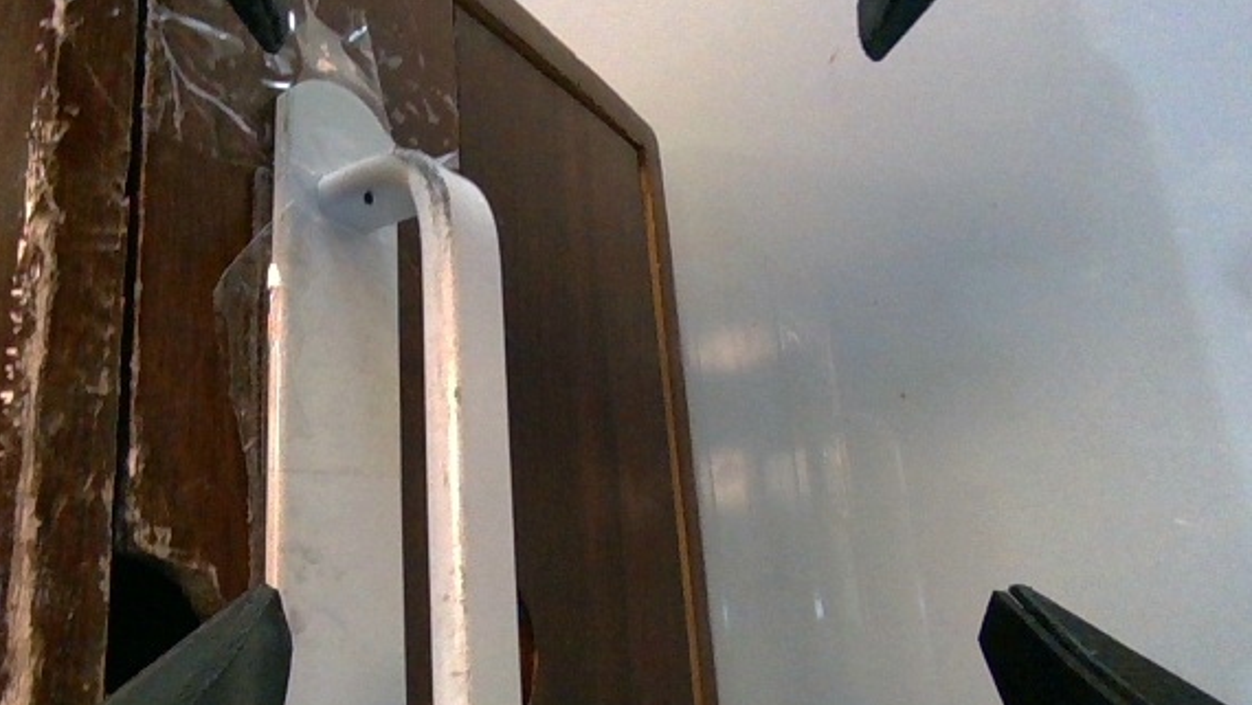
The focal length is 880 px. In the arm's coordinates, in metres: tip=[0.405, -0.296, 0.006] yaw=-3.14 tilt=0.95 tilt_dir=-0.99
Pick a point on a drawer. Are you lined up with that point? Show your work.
Drawer: pixel (200, 280)
Spot straight below the gripper: (960, 623)
Offset right in the image ≈ -0.066 m
Offset up in the image ≈ 0.049 m
Image right, in the arm's axes = (cos(yaw), sin(yaw)) = (cos(-3.14), sin(-3.14)) = (-1.000, -0.002)
Image up, in the arm's axes = (-sin(yaw), cos(yaw)) = (0.002, -1.000)
Move = offset right · image right + offset up · image up = -0.066 · (-1.000, -0.002) + 0.049 · (0.002, -1.000) = (0.066, -0.049) m
Goal = tip + move = (0.405, -0.296) + (0.066, -0.049) = (0.471, -0.345) m
Length of the move = √(0.066² + (-0.049)²) = 0.082 m
Lined up (within 0.02 m)? 0.082 ≥ 0.02, so no
